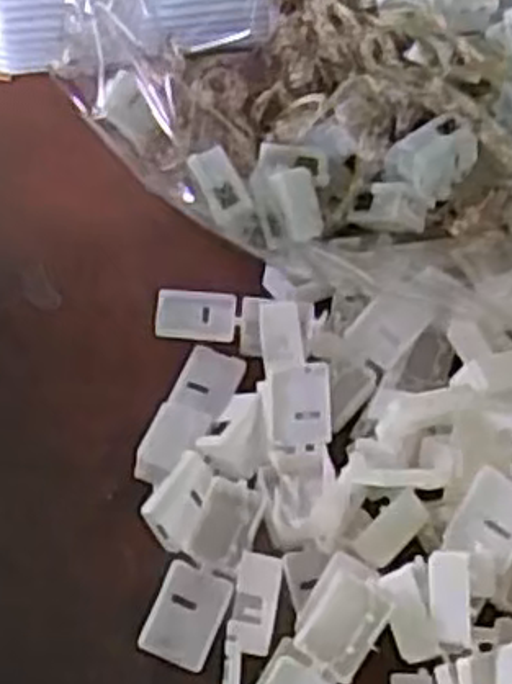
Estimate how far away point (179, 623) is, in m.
0.303
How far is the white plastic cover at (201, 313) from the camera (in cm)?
37.0
